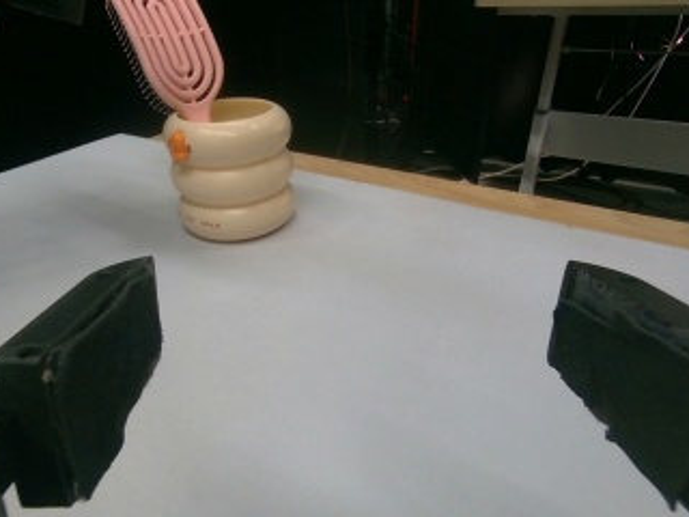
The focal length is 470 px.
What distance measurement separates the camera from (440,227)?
40.5cm

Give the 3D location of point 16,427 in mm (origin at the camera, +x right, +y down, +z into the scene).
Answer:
(-44, 23, 60)

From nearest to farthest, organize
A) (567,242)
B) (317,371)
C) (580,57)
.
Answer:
1. (317,371)
2. (567,242)
3. (580,57)

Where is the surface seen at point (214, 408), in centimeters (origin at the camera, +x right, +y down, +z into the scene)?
(-6.7, 7.7, 23.7)

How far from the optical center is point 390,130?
1.994 m

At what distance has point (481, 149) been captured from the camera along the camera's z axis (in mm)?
1742

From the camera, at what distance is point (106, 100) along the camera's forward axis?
0.933 meters

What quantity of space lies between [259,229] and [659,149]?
1527 mm

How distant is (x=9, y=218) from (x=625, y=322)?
1.681 feet

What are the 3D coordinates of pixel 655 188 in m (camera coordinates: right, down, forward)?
(1.209, -0.274, 1.920)

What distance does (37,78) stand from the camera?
81.5cm

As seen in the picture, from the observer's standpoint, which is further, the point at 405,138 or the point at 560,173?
the point at 405,138

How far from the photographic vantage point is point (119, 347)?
0.075m

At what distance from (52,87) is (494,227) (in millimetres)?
859

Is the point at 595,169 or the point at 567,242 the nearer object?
the point at 567,242

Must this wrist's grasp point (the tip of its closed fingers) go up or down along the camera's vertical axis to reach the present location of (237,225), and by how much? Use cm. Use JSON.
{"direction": "up", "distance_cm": 3.3}

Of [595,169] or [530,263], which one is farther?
[595,169]

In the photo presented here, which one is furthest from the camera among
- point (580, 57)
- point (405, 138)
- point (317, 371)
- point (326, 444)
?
point (405, 138)

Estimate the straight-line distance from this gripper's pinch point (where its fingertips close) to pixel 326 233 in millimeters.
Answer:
285

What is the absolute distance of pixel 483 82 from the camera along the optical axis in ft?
5.592

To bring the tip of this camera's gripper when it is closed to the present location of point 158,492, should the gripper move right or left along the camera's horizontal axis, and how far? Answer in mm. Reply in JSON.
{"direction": "left", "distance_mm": 81}

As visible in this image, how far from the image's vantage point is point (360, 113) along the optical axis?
5.682 feet

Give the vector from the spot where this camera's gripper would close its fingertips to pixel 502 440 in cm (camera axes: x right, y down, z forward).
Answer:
(7.3, 7.8, 11.1)

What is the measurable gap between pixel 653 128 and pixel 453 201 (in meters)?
1.292

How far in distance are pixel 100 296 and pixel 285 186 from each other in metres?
0.325

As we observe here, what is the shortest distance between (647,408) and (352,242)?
1.031 ft

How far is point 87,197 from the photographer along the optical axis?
0.470 meters
